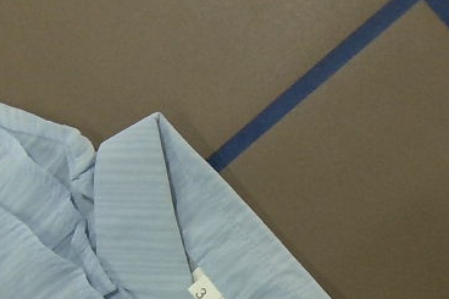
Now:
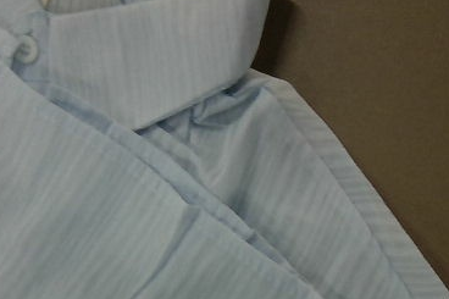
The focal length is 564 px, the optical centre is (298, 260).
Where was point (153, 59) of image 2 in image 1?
out of view
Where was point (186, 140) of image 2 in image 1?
out of view
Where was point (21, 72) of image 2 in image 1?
out of view
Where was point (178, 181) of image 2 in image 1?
out of view
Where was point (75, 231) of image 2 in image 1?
out of view
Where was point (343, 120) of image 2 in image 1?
out of view
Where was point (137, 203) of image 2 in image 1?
out of view
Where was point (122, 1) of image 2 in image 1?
out of view
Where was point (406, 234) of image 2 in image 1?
out of view
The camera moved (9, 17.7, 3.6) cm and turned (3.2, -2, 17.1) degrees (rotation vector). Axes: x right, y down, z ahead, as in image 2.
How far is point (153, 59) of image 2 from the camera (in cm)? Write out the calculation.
Same point in image 1: out of view, so can't triangulate
Depth by eye ≈ 23.7 cm
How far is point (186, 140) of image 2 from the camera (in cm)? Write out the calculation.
Same point in image 1: out of view, so can't triangulate
Depth by eye ≈ 23.2 cm
